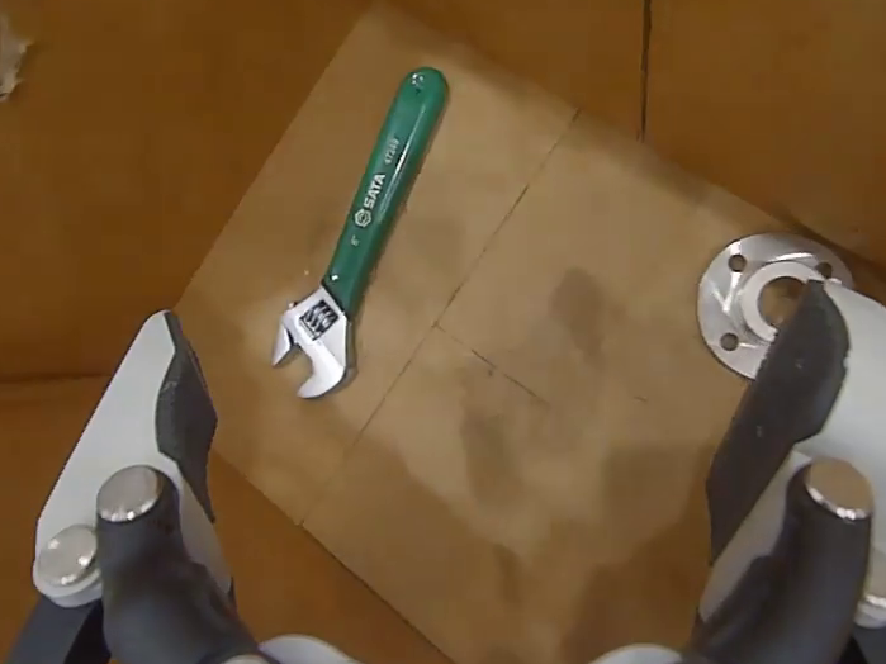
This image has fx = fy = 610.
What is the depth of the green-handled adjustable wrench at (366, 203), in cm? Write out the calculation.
Real size ≈ 15.1 cm
Edge pixels: (300, 397), (412, 71)
Size in the image = √((412 − 300)² + (397 − 71)²) = 345 px
Distance from the camera = focal length × real size ÷ size in the image = 610 × 15.1 ÷ 345 = 26.7 cm
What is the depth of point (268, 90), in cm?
26.4
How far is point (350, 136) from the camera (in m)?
0.281
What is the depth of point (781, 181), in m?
0.198
